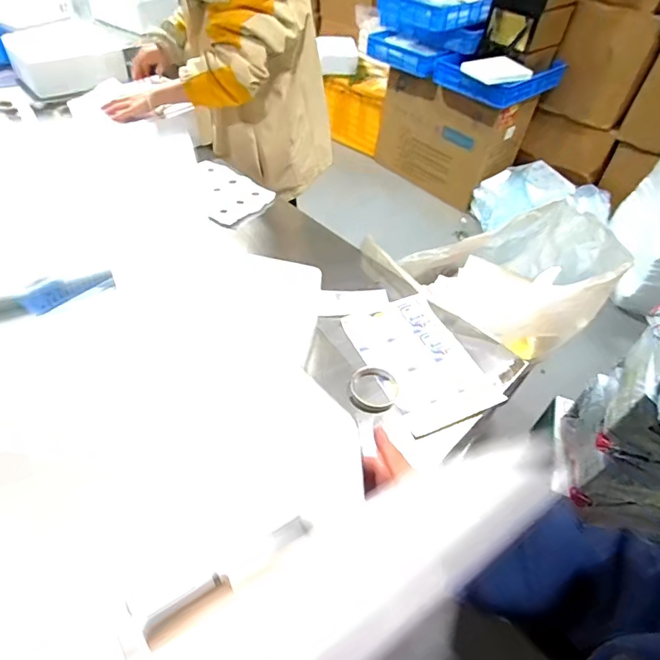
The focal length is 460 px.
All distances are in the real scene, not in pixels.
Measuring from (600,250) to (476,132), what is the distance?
1.158m

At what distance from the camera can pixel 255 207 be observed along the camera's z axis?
1115mm

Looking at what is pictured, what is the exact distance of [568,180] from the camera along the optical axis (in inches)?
82.24

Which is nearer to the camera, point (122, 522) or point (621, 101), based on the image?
point (122, 522)

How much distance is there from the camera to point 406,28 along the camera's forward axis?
2.031m

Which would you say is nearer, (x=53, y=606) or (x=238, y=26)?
(x=238, y=26)

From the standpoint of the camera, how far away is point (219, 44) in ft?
3.228

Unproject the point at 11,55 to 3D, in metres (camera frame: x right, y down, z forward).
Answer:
(-0.953, -0.820, 1.387)

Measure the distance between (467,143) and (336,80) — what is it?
75.9 centimetres

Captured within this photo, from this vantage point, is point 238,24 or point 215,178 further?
point 215,178

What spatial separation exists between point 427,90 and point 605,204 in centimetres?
87.4

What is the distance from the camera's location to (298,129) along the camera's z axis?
1287mm

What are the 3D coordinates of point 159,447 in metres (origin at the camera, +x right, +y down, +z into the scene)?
(-0.398, 0.274, 1.082)

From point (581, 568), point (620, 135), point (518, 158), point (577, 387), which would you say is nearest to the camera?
point (581, 568)

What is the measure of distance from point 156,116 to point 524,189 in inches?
62.10

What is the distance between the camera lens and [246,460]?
118.0 centimetres

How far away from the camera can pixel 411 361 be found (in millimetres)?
863

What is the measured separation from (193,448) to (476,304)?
755mm

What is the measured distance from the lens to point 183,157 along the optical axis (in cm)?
117.8

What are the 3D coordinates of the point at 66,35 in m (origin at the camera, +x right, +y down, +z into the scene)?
(-0.846, -0.946, 1.490)

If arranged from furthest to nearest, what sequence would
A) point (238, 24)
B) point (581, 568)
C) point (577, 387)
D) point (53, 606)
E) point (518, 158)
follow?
point (518, 158)
point (577, 387)
point (53, 606)
point (238, 24)
point (581, 568)

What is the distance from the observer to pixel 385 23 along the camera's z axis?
2106 mm

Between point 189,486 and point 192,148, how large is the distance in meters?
0.854
